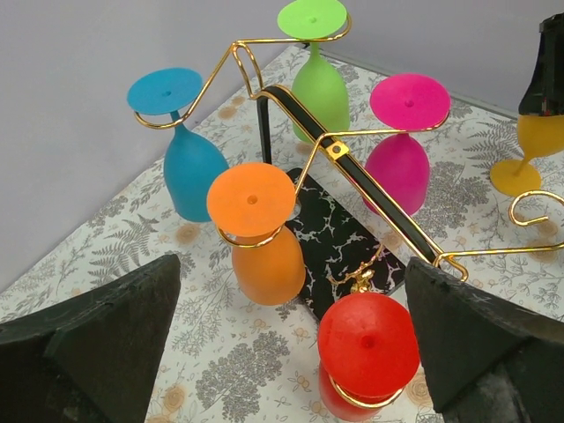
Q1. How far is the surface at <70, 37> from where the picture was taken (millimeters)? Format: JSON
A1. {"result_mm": 532}

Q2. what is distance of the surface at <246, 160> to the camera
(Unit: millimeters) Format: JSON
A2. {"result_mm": 704}

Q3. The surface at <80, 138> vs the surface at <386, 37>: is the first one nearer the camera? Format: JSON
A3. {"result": true}

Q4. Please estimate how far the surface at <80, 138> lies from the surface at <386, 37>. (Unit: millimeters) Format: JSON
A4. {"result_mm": 624}

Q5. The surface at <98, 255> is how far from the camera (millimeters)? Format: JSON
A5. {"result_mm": 635}

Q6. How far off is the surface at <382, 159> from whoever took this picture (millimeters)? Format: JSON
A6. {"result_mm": 432}

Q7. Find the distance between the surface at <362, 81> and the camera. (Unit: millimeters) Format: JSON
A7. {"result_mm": 780}

